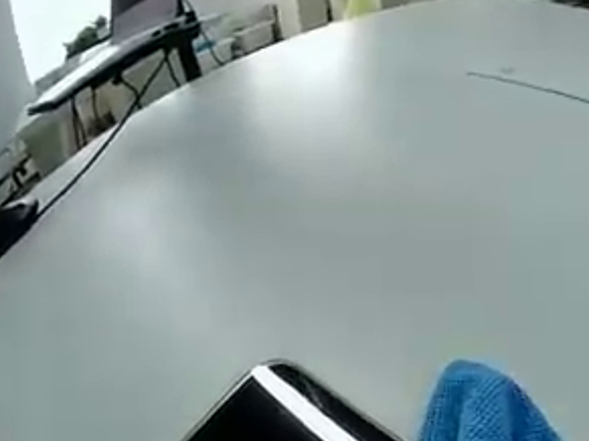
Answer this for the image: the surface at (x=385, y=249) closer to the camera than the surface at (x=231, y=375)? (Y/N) N
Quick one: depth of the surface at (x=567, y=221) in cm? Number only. 19.0
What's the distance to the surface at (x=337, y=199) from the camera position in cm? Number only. 26.2
